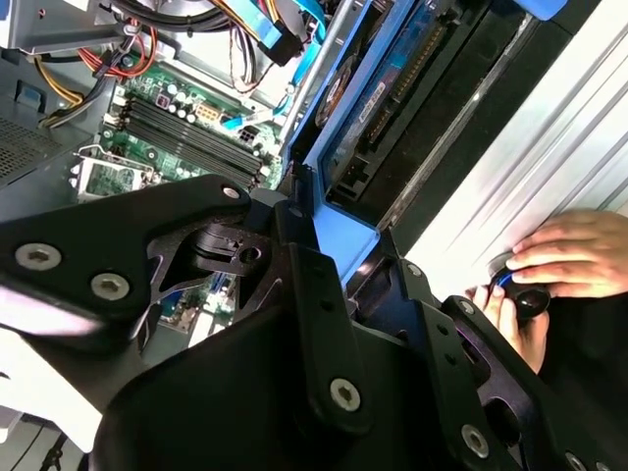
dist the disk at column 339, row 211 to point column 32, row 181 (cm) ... 28.7
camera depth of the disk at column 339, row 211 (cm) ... 13.8
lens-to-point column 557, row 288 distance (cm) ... 43.4
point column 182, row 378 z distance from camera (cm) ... 6.1
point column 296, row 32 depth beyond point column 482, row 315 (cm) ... 21.4
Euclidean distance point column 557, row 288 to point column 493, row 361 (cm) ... 40.3
